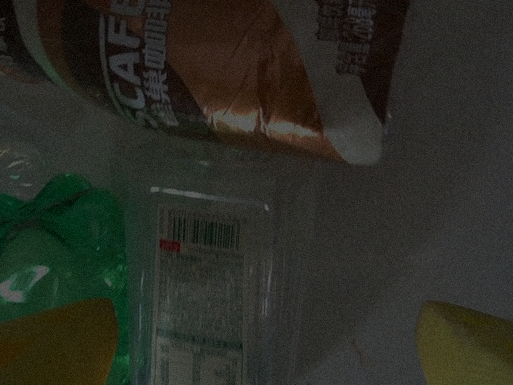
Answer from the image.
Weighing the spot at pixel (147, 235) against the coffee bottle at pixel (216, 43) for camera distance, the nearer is the coffee bottle at pixel (216, 43).
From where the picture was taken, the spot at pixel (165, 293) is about four inches away.
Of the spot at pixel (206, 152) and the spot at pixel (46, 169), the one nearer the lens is the spot at pixel (206, 152).
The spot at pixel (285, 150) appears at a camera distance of four inches.
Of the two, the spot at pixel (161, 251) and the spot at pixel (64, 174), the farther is the spot at pixel (64, 174).
